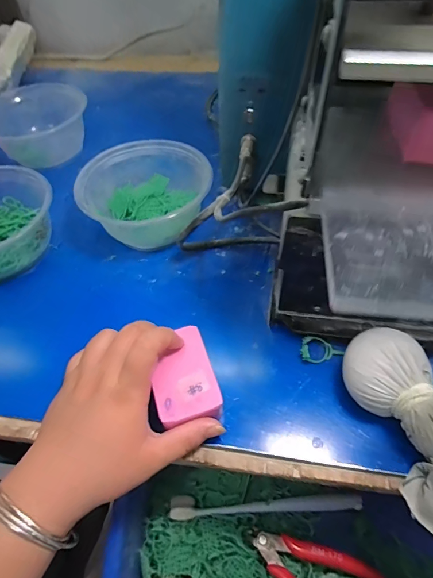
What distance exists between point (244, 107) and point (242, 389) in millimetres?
257

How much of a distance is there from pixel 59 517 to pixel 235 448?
120 millimetres

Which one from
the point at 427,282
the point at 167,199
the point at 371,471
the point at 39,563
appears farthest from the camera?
the point at 167,199

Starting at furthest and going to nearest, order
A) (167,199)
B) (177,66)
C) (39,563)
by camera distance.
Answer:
(177,66) > (167,199) > (39,563)

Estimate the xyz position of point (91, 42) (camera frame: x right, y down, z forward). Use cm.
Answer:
(-25.9, -51.2, 75.2)

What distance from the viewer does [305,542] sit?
334 millimetres

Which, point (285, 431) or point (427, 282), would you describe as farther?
point (285, 431)

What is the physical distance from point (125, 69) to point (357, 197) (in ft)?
2.086

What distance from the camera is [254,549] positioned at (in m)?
0.333

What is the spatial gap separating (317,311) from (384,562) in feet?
0.774

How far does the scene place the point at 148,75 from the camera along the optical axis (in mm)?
656

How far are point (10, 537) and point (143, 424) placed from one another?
0.095 m

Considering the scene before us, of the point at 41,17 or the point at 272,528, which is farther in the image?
the point at 41,17

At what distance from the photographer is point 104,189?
393mm

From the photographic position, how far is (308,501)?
352 millimetres

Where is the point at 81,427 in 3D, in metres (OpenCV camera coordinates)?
(-0.088, 0.091, 0.237)

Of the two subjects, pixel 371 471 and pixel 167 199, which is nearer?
pixel 371 471

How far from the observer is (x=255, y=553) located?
0.332 metres

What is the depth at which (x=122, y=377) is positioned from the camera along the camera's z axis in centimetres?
24.6

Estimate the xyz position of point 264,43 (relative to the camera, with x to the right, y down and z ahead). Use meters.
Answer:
(0.040, -0.203, 0.300)

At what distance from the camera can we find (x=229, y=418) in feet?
0.895

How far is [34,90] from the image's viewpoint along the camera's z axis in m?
0.503

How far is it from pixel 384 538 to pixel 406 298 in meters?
0.309
